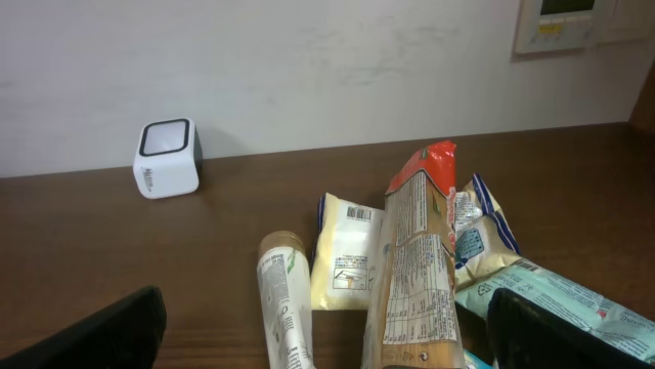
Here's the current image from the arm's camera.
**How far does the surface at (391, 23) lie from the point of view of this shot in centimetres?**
53.0

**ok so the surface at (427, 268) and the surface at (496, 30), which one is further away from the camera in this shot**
surface at (496, 30)

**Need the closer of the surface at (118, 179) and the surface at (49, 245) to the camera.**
surface at (49, 245)

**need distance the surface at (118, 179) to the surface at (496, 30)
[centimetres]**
69.9

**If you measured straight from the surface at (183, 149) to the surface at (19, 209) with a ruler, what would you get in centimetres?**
28.9

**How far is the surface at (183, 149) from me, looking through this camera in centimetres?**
51.2

